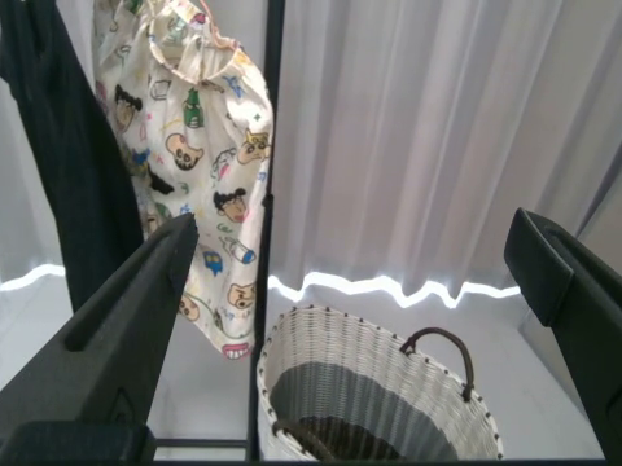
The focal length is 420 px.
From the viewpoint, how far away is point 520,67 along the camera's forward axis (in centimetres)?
128.2

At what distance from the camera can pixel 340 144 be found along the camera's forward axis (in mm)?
1393

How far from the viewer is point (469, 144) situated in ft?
4.68

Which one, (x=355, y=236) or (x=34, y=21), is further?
(x=355, y=236)

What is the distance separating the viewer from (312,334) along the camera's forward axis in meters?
0.91

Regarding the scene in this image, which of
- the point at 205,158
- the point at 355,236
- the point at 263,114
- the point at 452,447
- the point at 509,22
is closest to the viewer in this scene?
the point at 263,114

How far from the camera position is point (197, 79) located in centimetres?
45.9

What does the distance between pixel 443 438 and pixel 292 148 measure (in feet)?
3.09

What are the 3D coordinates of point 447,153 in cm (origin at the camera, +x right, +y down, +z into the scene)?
(48.0, -28.0, 144.0)

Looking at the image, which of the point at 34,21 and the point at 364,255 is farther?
the point at 364,255

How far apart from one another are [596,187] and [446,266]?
0.63 m

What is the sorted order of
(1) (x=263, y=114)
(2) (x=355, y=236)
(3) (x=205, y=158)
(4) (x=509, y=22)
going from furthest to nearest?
(2) (x=355, y=236), (4) (x=509, y=22), (3) (x=205, y=158), (1) (x=263, y=114)

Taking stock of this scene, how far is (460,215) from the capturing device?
1.59 meters

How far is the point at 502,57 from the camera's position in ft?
4.13

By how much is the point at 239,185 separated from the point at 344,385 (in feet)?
2.04

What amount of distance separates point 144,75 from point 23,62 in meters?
0.14

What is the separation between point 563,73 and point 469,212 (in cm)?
55.9

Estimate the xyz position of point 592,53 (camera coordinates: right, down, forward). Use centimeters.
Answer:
(90.7, -57.7, 129.2)

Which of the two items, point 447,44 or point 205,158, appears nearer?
point 205,158

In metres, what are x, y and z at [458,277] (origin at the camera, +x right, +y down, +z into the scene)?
(0.625, 0.187, 1.746)

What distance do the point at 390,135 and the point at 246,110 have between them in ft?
3.43

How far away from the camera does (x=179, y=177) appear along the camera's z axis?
0.54 metres

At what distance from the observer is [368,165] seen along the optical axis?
1.45 m
